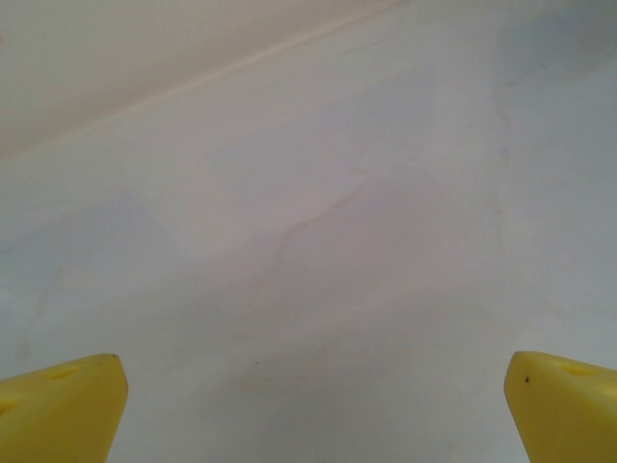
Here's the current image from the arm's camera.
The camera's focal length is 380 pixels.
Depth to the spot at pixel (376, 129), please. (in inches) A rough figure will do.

around 14in

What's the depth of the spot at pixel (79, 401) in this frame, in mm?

around 77mm

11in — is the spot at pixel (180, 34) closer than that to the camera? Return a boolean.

false

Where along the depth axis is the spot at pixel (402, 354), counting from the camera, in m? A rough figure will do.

around 0.23m

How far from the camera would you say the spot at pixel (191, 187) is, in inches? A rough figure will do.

around 14in

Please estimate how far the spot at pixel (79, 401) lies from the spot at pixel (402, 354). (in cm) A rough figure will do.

around 19cm

